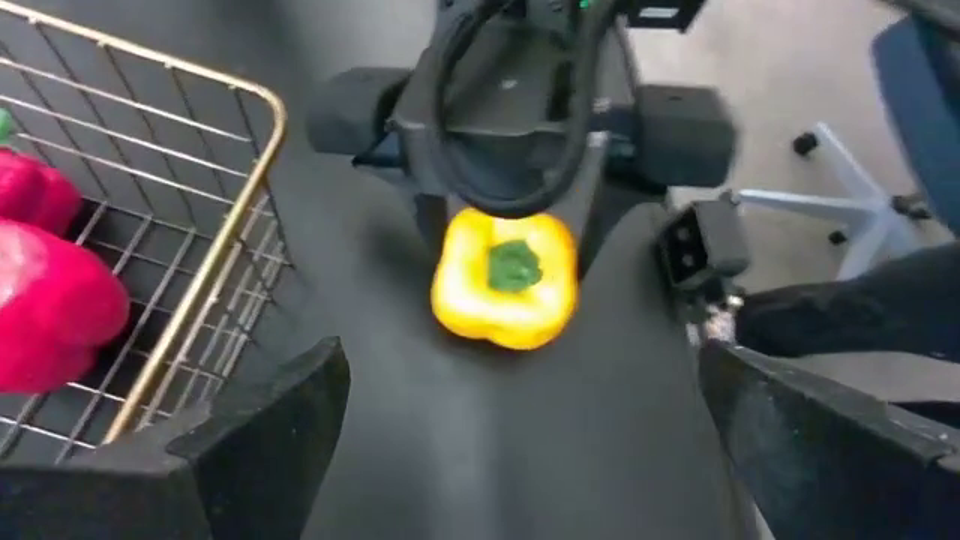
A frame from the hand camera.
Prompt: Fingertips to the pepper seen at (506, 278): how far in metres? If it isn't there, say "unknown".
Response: 0.132

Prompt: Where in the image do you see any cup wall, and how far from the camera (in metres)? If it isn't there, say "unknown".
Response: unknown

